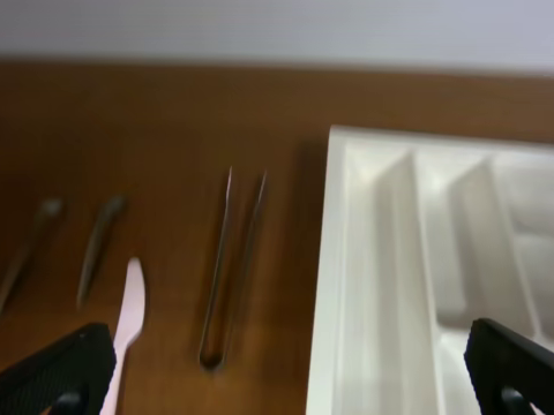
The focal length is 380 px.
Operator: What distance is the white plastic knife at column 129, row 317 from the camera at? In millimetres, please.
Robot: 345 mm
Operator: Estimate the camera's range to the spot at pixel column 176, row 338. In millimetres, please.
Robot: 334 mm
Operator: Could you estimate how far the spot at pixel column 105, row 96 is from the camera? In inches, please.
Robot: 21.5 in
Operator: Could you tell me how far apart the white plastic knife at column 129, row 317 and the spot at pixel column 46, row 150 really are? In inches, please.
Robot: 10.7 in
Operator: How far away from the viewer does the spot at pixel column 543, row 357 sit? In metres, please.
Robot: 0.068 m
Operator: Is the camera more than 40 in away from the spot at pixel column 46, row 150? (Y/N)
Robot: N
